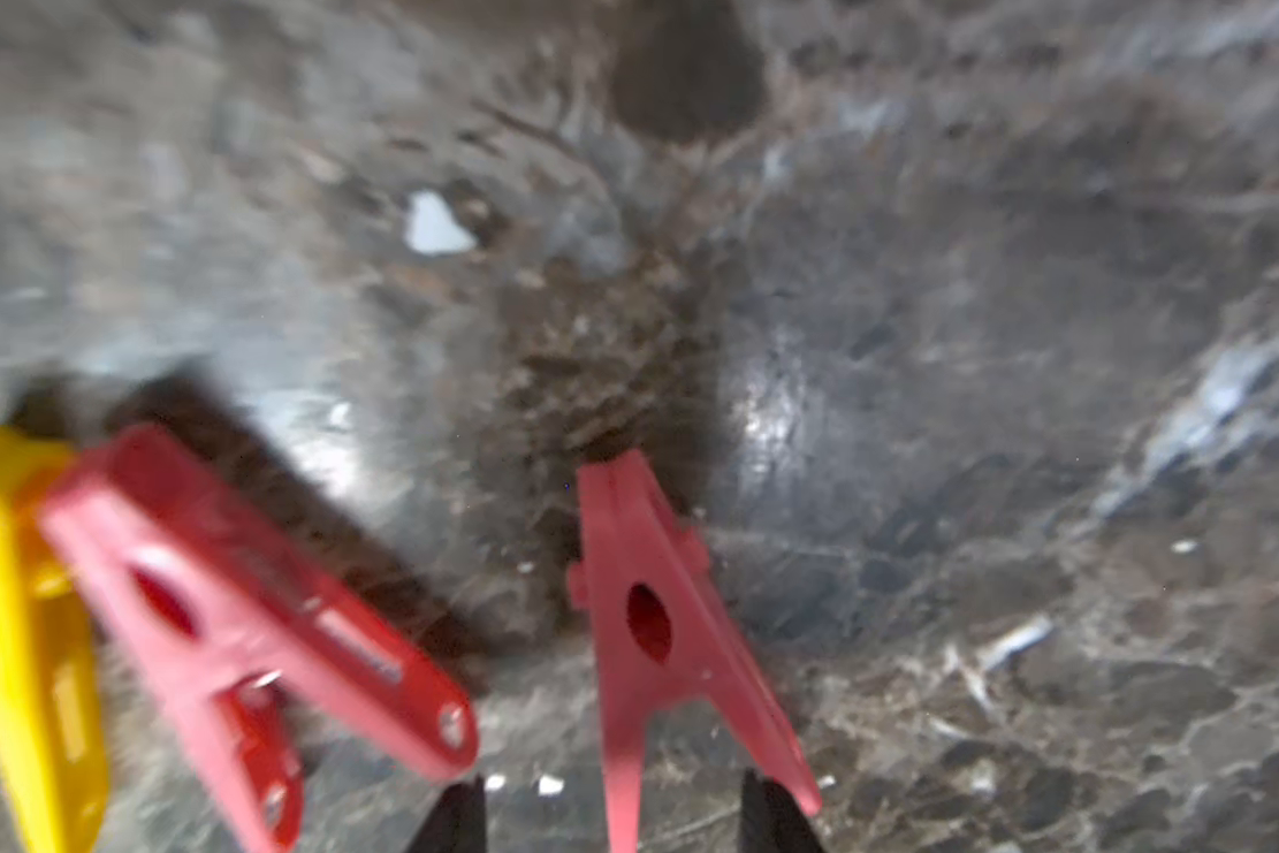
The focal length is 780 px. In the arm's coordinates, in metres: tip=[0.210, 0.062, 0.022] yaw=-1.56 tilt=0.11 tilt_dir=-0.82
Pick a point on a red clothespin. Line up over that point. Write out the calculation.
Red clothespin: at (648, 617)
Spot straight below the gripper: (607, 784)
Gap right in the image ≈ 0.005 m
Gap up in the image ≈ 0.022 m
Image right, in the arm's axes = (cos(yaw), sin(yaw)) = (cos(-1.56), sin(-1.56)) = (0.011, -1.000)
Image up, in the arm's axes = (-sin(yaw), cos(yaw)) = (1.000, 0.011)
Move = gap right * image right + gap up * image up = 0.005 * (0.011, -1.000) + 0.022 * (1.000, 0.011) = (0.022, -0.005) m
Goal = tip + move = (0.210, 0.062) + (0.022, -0.005) = (0.232, 0.057) m
Distance to move = sqrt(0.022^2 + (-0.005)^2) = 0.023 m
Lined up already (within 0.02 m)? 0.023 >= 0.02, so no
